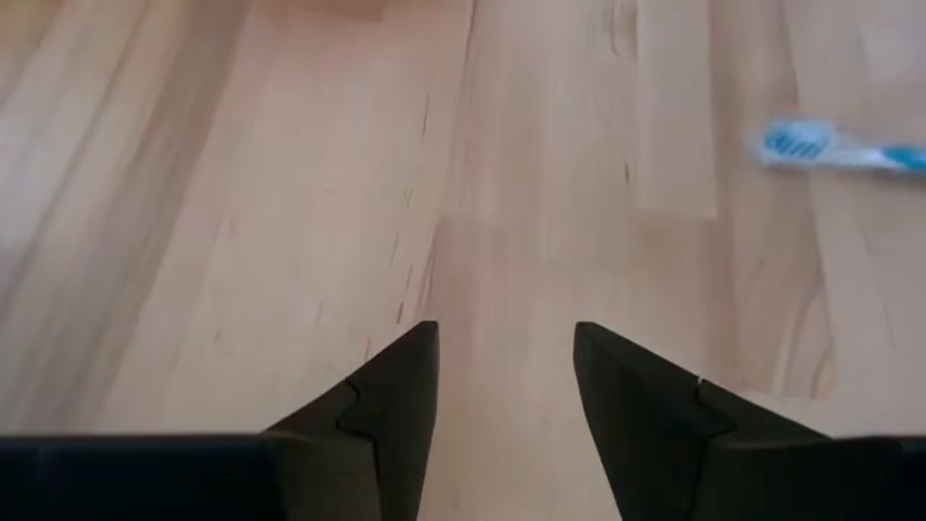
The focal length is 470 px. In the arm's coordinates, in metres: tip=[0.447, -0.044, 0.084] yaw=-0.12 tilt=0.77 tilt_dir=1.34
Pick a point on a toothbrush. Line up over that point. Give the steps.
Toothbrush: pixel (837, 148)
Going straight down, the gripper lands at: (472, 397)
Offset right in the picture: about 0.196 m
Offset up in the picture: about 0.128 m
Picture right, in the arm's axes = (cos(yaw), sin(yaw)) = (cos(-0.12), sin(-0.12)) = (0.993, -0.120)
Picture up, in the arm's axes = (-sin(yaw), cos(yaw)) = (0.120, 0.993)
Move = offset right * picture right + offset up * picture up = 0.196 * (0.993, -0.120) + 0.128 * (0.120, 0.993) = (0.210, 0.104) m
Goal = tip + move = (0.447, -0.044) + (0.210, 0.104) = (0.657, 0.060) m
Distance to move = sqrt(0.210^2 + 0.104^2) = 0.234 m
Lined up already (within 0.02 m)? 0.234 >= 0.02, so no
